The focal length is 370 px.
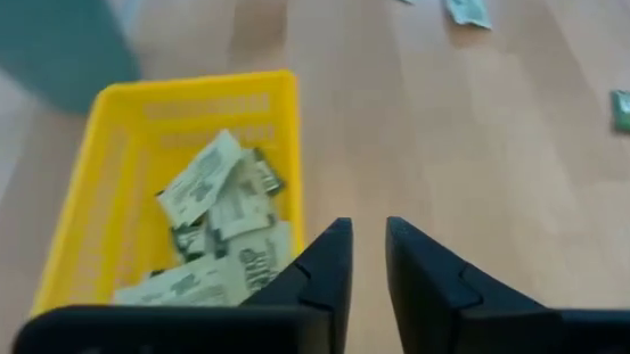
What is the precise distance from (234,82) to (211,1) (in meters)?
0.174

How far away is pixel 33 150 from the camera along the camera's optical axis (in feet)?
0.890

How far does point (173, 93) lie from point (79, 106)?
0.345 ft

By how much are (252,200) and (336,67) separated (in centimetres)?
13.5

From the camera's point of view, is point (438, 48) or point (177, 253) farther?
point (438, 48)

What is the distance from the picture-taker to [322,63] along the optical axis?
11.64 inches

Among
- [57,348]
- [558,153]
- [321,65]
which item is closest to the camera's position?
[57,348]

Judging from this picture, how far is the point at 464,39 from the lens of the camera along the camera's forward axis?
0.299 metres

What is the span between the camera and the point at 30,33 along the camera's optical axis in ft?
0.724

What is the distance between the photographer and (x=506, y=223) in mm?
218

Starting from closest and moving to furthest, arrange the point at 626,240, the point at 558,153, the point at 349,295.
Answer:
the point at 349,295, the point at 626,240, the point at 558,153

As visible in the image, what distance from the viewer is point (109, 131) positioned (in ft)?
0.704

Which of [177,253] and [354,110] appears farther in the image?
[354,110]

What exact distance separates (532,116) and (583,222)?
8.3cm

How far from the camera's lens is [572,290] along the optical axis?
19.6 centimetres

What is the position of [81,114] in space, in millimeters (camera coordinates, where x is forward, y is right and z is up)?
(284, -174, 47)

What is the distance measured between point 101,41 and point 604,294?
34.8cm

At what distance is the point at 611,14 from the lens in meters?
0.302

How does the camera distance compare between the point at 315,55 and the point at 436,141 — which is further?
the point at 315,55

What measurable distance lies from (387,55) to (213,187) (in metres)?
0.176

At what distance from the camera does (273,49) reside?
12.11 inches

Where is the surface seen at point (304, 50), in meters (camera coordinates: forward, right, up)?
(0.304, -0.008, 0.105)

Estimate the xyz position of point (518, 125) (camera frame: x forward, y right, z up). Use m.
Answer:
(0.252, 0.145, 0.036)
